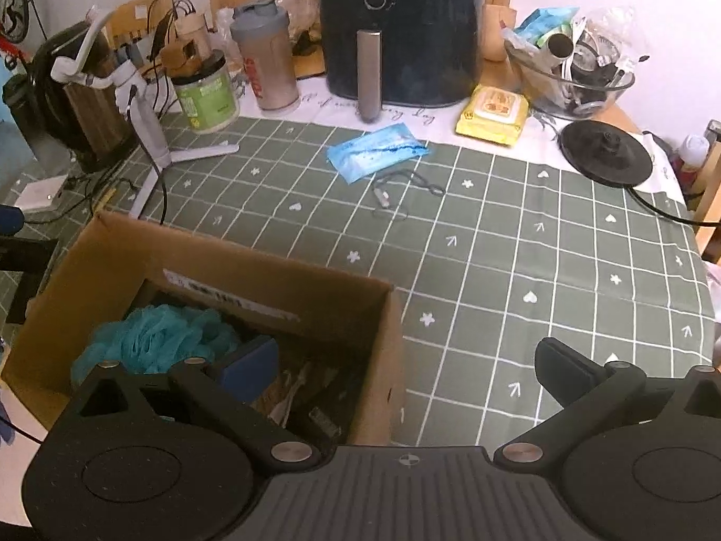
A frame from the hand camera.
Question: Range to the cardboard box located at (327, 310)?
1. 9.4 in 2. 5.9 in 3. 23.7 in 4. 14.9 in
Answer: 1. 9.4 in

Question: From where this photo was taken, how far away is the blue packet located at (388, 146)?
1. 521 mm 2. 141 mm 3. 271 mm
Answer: 1. 521 mm

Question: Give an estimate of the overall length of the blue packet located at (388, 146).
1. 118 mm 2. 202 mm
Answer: 1. 118 mm

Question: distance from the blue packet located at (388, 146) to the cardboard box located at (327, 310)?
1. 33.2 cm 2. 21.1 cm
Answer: 1. 33.2 cm

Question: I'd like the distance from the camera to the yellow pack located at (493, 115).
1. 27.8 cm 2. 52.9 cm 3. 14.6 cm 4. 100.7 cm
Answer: 2. 52.9 cm

